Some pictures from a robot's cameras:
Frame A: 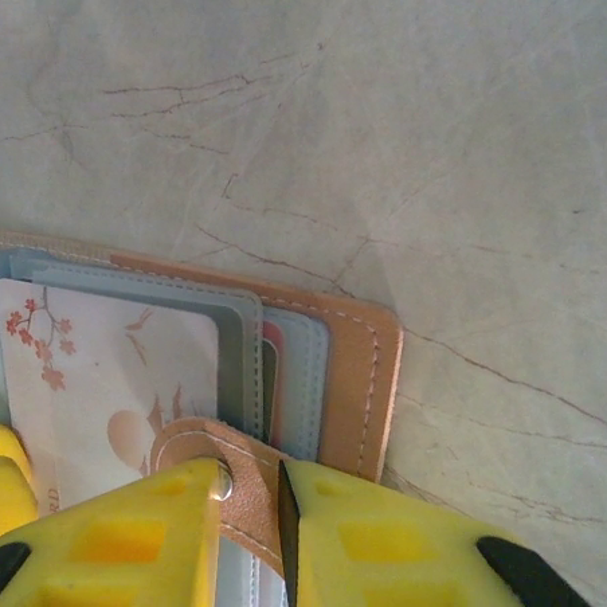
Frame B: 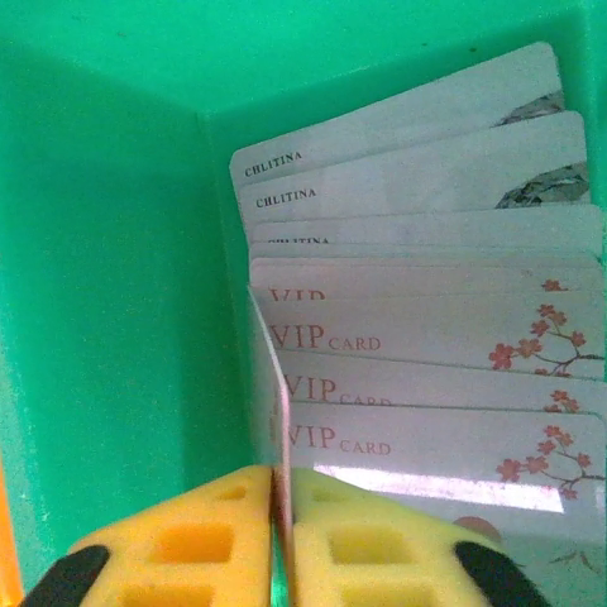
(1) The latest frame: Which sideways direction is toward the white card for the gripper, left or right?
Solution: right
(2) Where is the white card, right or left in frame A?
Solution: left
